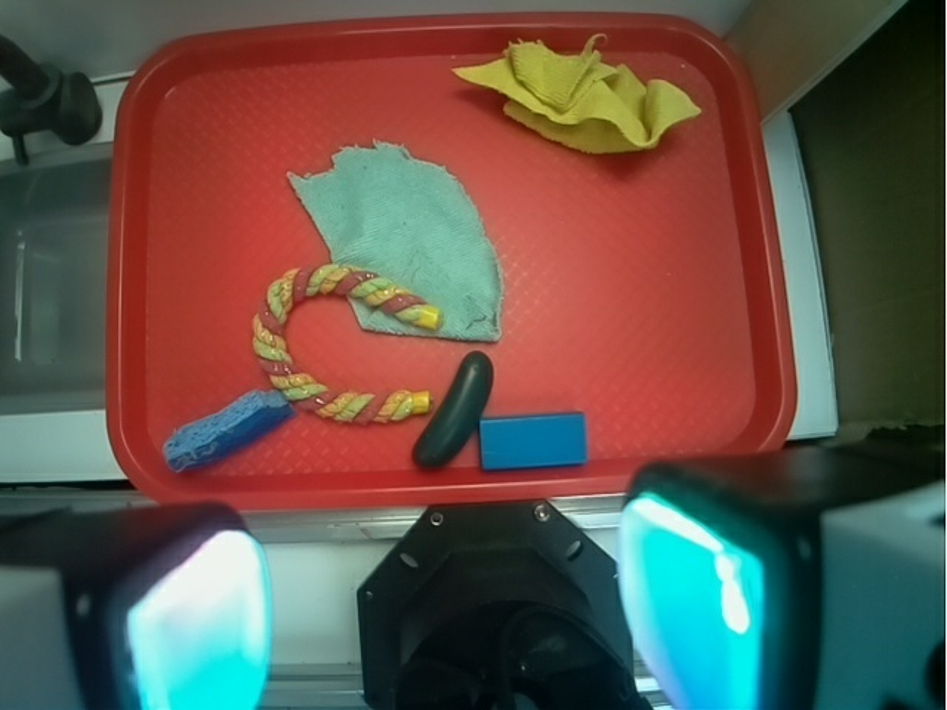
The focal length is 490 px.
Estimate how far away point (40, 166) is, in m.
0.310
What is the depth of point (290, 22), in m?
0.308
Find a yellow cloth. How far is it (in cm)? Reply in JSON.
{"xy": [583, 95], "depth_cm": 28.2}
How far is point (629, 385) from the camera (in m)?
0.302
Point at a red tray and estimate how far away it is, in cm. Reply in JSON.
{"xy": [444, 37], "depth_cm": 31.1}
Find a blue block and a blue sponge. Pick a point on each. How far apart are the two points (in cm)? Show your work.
Blue block: at (531, 438), depth: about 28.4 cm
Blue sponge: at (225, 431), depth: about 27.7 cm
Difference across the image: about 17.6 cm
Depth difference = 28.4 - 27.7 = 0.7 cm
Straight-line distance = sqrt(difference across the image^2 + depth difference^2) = sqrt(17.6^2 + 0.7^2) = 17.6 cm
